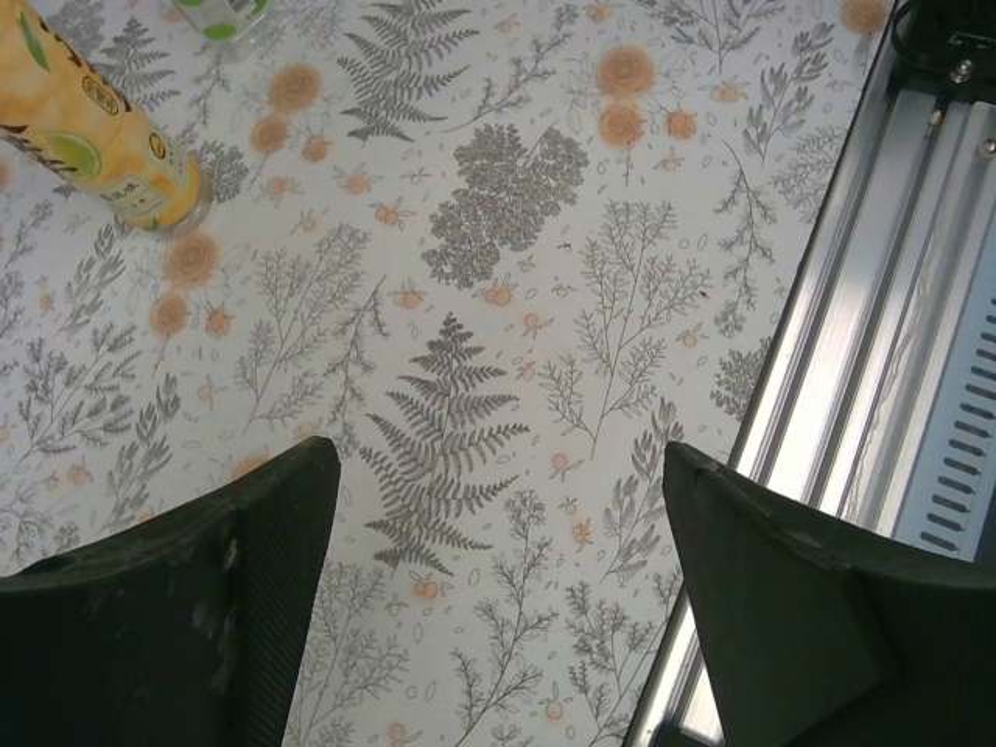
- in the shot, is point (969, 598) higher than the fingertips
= no
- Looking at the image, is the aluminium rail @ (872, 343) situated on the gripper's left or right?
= right
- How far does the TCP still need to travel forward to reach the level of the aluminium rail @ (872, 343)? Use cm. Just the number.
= 16.3
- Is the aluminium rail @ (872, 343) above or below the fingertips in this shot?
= above
